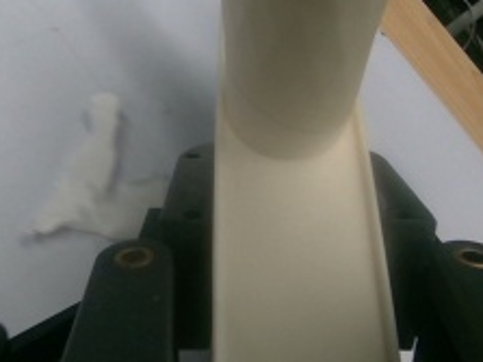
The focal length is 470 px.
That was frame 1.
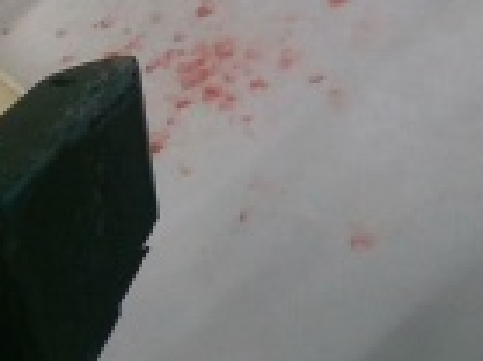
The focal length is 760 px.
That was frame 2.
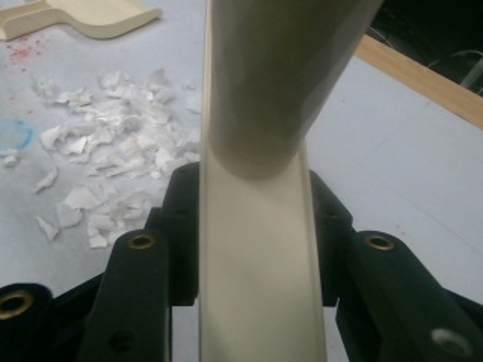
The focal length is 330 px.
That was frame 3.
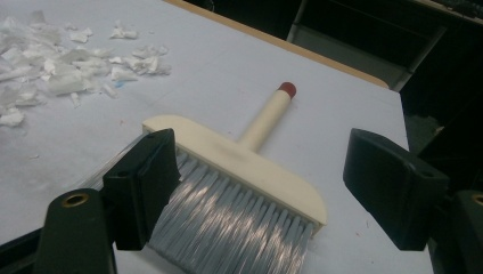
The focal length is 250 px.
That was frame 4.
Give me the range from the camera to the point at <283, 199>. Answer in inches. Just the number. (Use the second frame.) 6
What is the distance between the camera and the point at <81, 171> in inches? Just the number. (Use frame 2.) 4
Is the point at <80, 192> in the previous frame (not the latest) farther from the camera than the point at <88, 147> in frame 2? Yes
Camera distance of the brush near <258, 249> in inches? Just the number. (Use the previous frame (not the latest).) 3
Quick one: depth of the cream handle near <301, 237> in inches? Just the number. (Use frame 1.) 3
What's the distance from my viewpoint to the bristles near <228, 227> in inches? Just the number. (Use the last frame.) 6
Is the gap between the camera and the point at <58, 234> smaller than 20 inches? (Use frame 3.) Yes
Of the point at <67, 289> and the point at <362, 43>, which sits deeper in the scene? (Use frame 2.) point at <362, 43>
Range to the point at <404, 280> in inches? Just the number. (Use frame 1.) 3
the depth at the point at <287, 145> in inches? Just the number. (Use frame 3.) 3
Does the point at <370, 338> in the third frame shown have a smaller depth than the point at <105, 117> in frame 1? Yes
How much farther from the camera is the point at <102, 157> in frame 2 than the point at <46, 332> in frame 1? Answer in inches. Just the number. 1
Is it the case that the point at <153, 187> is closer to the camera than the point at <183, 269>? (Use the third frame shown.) No
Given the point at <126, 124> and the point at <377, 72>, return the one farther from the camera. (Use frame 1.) point at <377, 72>
